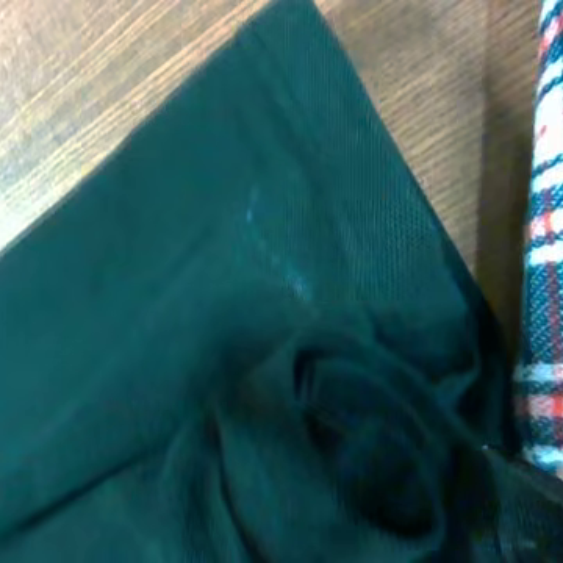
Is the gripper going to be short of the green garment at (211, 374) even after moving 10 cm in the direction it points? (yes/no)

no

